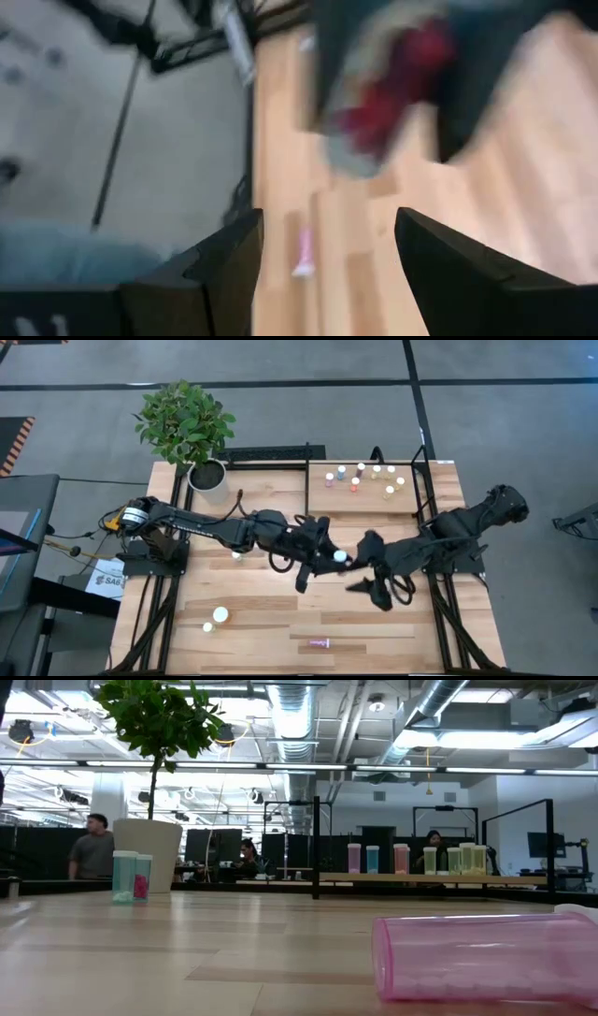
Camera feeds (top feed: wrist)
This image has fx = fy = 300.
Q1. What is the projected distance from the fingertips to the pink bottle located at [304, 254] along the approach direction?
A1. about 26.9 cm

